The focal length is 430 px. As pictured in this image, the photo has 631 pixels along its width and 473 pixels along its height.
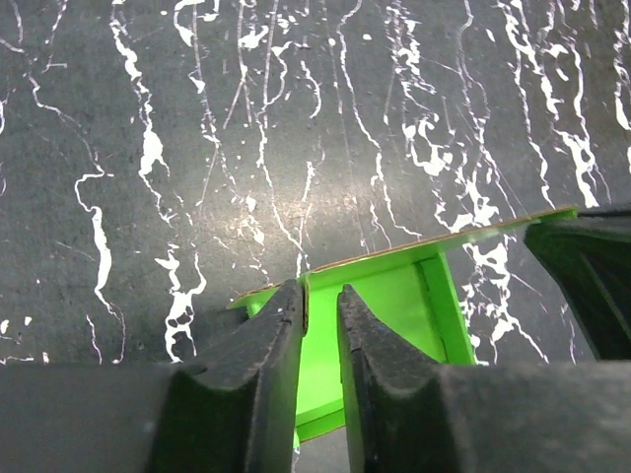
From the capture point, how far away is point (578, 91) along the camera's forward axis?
1.114 feet

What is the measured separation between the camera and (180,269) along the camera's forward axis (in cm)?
26.2

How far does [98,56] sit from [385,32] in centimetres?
19.2

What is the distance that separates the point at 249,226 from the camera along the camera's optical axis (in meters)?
0.273

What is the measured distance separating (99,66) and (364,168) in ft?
0.585

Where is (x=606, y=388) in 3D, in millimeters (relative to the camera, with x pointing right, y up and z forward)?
(22, -12, 32)

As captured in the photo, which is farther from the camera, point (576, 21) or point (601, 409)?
point (576, 21)

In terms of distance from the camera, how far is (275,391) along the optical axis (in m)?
0.069

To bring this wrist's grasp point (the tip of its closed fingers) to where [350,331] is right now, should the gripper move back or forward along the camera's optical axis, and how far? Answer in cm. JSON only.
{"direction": "back", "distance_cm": 5.3}

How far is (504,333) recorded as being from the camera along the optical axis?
0.306m

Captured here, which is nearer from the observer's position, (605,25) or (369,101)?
(369,101)

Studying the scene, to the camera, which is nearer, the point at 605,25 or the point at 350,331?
the point at 350,331

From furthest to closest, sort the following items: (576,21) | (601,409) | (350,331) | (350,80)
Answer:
(576,21)
(350,80)
(350,331)
(601,409)

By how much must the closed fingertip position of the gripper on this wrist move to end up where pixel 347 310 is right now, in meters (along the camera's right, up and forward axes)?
(0.007, -0.001, -0.036)

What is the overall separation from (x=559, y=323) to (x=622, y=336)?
0.596 ft

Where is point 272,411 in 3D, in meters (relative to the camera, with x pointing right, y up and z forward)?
(-0.007, -0.027, 0.065)

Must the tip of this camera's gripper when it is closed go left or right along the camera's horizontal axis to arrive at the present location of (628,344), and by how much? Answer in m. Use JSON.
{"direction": "right", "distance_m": 0.112}

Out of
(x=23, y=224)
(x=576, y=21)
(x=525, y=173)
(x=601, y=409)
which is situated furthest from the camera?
(x=576, y=21)

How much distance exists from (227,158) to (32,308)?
0.142 m

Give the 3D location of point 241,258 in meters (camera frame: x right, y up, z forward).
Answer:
(-0.047, -0.014, 0.270)

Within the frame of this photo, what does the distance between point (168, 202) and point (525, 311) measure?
0.859 ft

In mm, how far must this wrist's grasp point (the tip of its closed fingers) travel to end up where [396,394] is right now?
109

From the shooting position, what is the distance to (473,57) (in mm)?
321

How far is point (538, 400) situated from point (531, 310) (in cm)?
31.9

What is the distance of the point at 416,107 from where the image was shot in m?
0.307

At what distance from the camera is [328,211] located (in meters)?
0.285

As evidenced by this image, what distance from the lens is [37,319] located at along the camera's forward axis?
0.797ft
